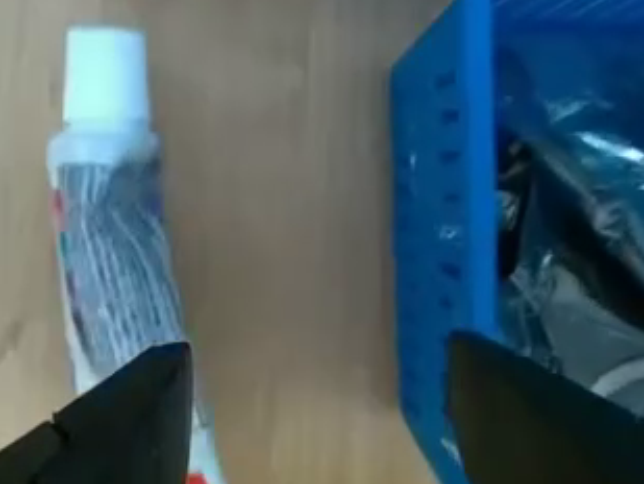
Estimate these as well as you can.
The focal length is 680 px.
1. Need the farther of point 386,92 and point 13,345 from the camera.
Point 386,92
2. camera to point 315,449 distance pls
16.5 cm
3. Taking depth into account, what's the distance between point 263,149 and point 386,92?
3.3 cm
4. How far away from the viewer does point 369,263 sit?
16.5 cm
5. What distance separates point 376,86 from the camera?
16.0 cm
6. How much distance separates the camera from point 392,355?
17.0 cm
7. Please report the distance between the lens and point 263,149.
15.3 cm
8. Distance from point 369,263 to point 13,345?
8.3 cm
